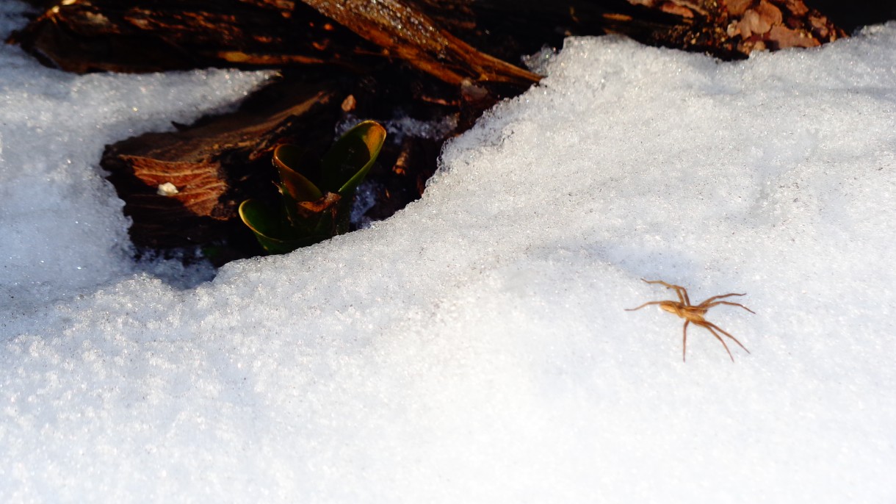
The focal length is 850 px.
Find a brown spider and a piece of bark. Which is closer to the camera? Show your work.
Brown spider: pixel (695, 313), depth ≈ 14.3 cm
Piece of bark: pixel (214, 165), depth ≈ 18.0 cm
Compare the depths: 14.3 < 18.0
Closer to the camera: brown spider
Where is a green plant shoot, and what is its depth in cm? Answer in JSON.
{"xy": [314, 196], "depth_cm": 17.2}
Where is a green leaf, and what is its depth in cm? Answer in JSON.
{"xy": [273, 228], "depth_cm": 17.9}
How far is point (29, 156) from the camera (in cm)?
18.0
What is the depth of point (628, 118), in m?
0.184
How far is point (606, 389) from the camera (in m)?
0.140
